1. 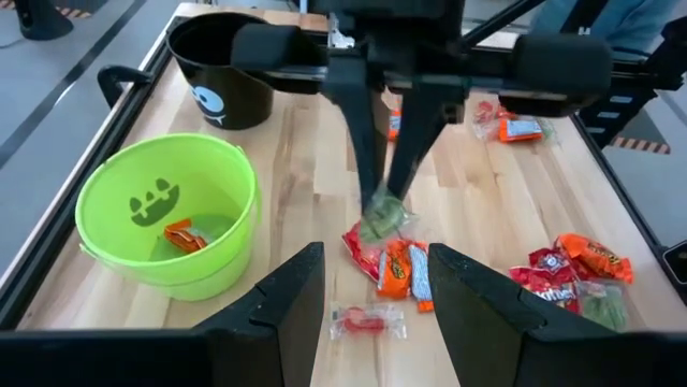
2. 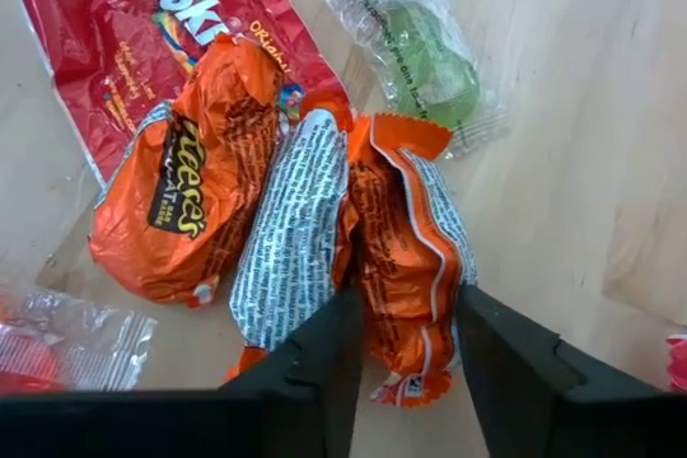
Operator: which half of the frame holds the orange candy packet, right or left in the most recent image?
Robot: Left
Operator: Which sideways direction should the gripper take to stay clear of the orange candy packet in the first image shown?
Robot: Left
